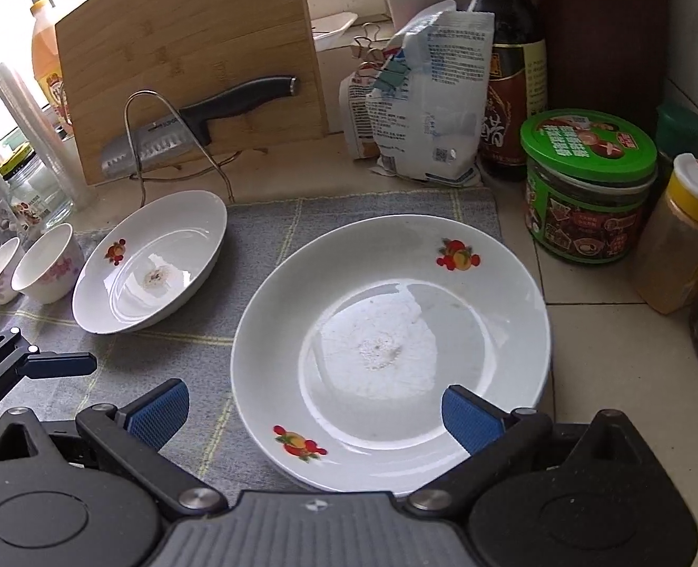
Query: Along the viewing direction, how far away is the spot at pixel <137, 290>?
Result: 341 millimetres
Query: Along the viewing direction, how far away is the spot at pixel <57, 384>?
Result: 290 millimetres
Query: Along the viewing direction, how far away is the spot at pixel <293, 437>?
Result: 199 millimetres
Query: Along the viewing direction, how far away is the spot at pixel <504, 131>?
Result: 289 millimetres
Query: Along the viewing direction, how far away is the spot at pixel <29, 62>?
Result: 401 millimetres
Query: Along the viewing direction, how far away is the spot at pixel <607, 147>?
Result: 207 millimetres
